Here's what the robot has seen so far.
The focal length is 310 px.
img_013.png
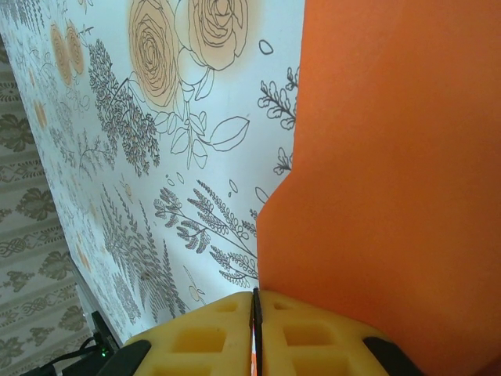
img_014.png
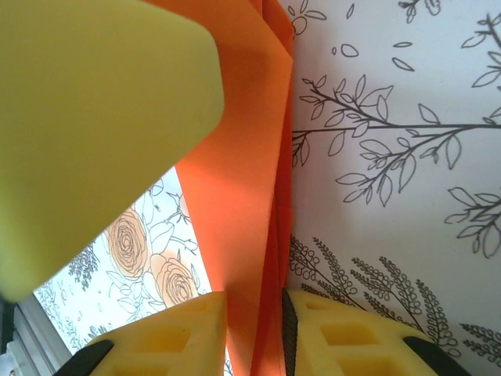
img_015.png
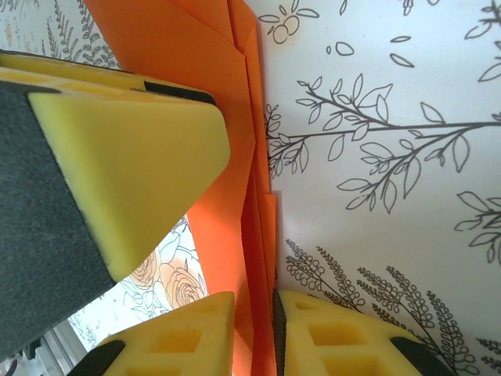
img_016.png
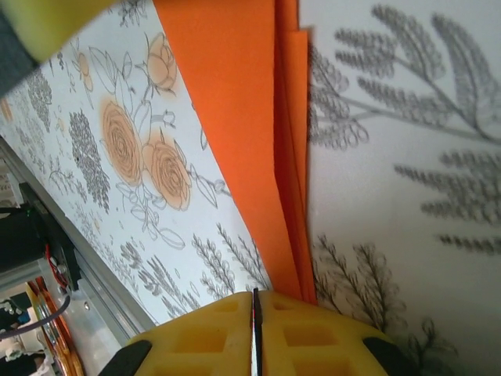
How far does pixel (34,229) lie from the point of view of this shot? 36.1 centimetres.
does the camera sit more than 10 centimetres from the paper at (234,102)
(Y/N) N.
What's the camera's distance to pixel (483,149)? 4.4 centimetres.
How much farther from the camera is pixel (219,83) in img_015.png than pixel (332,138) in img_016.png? 3.0 centimetres.
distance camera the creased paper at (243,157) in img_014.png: 7.9 centimetres.
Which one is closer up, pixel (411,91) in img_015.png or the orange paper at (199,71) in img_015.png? Pixel (411,91) in img_015.png.
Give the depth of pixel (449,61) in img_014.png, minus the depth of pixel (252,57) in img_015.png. -2.3 centimetres.
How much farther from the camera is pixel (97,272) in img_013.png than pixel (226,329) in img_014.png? 28.6 centimetres.
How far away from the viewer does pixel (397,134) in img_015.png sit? 6.8 centimetres.
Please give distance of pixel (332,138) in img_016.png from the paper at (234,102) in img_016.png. 2.6 centimetres.
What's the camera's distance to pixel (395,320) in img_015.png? 7.3 centimetres.
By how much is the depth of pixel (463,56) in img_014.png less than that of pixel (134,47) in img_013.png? 5.5 centimetres.
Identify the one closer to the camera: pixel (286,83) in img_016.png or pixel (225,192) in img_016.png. Pixel (286,83) in img_016.png.
